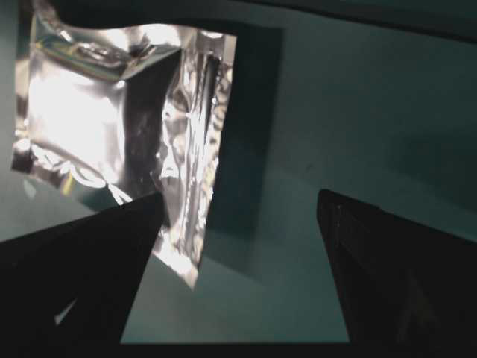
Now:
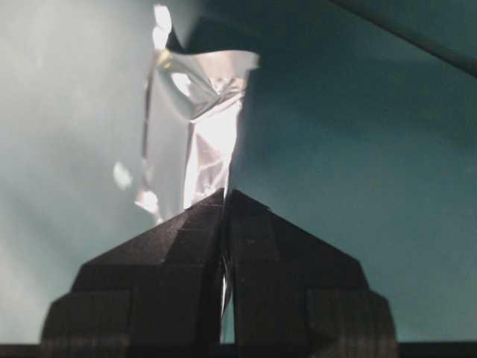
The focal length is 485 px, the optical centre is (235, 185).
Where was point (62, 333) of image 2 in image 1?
on the gripper
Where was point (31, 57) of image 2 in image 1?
out of view
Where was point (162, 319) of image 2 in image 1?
on the gripper
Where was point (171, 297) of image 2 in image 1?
on the gripper
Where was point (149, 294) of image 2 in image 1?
on the gripper
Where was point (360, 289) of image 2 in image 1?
on the gripper
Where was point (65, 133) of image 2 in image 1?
out of view
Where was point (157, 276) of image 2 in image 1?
on the gripper
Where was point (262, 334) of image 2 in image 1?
on the gripper
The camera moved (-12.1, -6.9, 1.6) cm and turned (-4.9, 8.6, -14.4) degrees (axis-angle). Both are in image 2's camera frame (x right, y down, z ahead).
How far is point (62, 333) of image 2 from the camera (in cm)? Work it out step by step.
Match in image 1: it moves with the camera, so can't triangulate
Estimated depth ~ 7.8 cm
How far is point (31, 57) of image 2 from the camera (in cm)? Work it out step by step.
Match in image 1: out of view, so can't triangulate
Estimated depth ~ 33.6 cm
